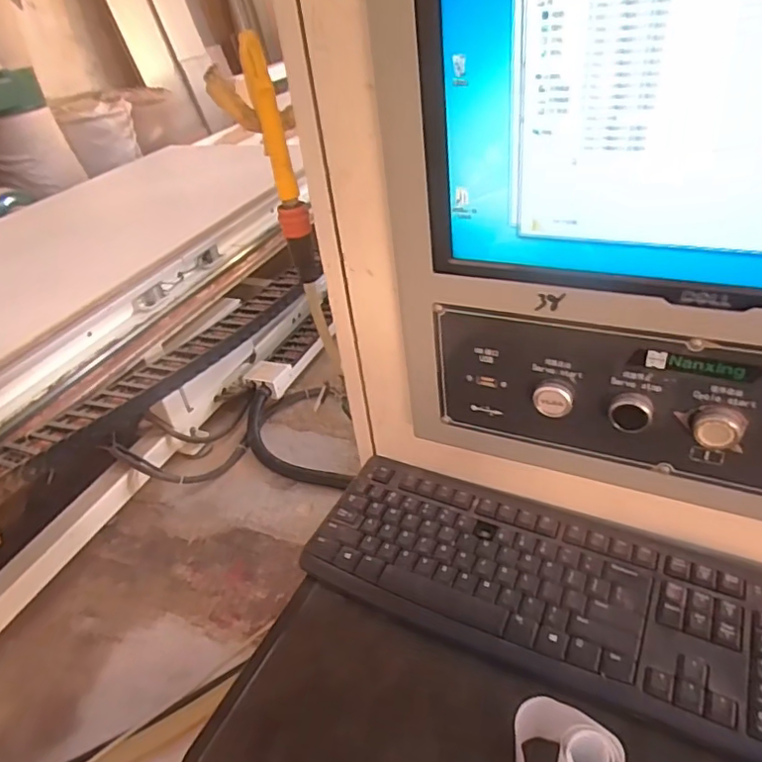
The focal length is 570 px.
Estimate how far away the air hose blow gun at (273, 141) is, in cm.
49.7
